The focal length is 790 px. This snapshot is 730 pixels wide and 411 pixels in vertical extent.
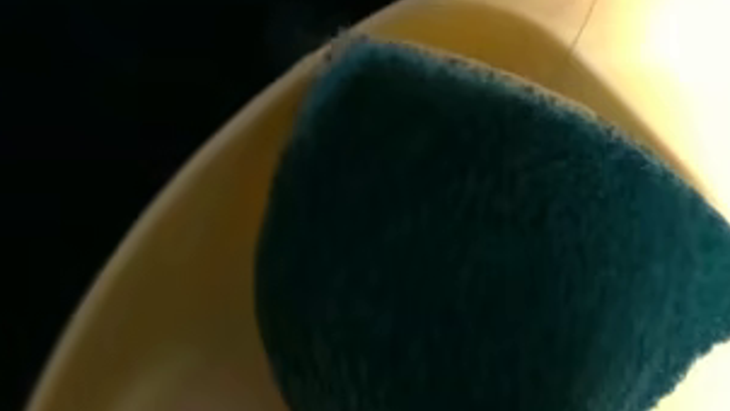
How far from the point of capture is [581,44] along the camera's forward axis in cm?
11.1

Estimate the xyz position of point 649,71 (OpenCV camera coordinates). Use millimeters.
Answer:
(41, -20, 113)

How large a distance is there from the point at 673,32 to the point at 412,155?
4.7 centimetres

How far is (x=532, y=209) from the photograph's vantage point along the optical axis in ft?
0.292

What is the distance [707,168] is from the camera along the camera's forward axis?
0.383 ft

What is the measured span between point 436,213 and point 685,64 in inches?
1.97

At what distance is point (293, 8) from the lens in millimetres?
108

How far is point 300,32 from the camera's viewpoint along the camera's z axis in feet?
0.356

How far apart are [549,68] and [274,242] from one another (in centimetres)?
4.6

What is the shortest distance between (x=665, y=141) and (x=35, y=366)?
9.2cm

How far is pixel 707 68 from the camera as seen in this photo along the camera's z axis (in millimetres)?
113

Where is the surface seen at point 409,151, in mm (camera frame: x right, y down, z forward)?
(5, -6, 91)

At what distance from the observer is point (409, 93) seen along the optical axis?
93mm

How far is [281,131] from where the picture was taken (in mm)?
98

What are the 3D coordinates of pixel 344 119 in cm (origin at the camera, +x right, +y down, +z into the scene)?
(-0.2, -1.0, 9.4)

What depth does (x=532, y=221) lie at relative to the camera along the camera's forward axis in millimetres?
89
